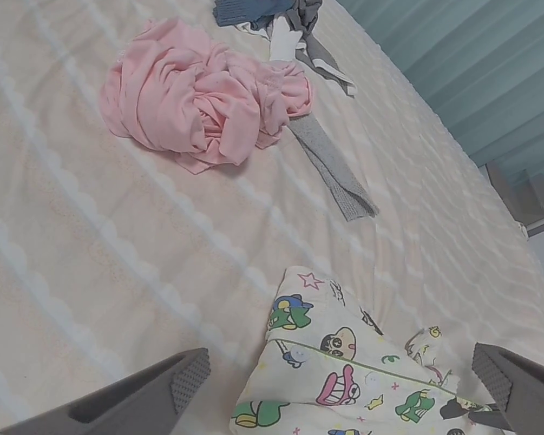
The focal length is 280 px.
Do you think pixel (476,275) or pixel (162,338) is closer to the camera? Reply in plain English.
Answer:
That's pixel (162,338).
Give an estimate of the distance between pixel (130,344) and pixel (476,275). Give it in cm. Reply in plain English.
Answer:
Around 74.4 centimeters.
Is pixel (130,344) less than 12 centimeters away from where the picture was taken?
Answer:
no
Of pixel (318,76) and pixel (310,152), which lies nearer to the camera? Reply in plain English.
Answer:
Pretty sure it's pixel (310,152).
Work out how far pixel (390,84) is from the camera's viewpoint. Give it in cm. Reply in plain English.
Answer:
83.2 centimeters from the camera.
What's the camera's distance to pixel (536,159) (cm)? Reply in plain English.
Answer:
116.7 centimeters.
